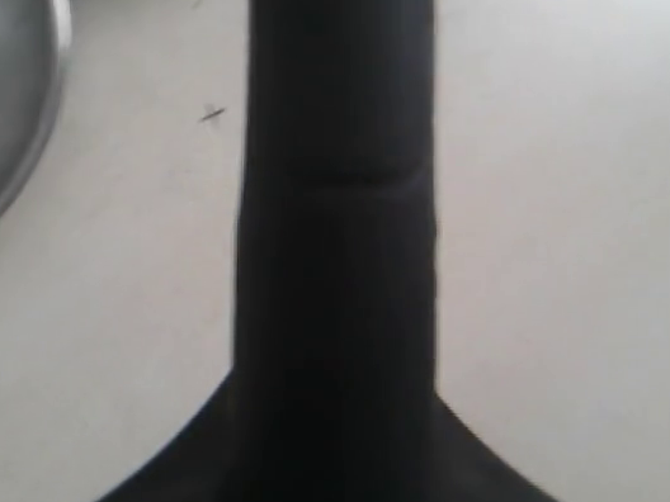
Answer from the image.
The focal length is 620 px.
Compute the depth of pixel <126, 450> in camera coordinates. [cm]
21.6 centimetres
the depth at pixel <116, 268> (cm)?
21.7 centimetres
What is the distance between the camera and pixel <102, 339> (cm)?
21.5 centimetres
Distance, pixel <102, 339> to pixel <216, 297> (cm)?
4.1 centimetres
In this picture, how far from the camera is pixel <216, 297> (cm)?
22.6 centimetres
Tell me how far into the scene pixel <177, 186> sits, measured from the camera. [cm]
22.3 centimetres
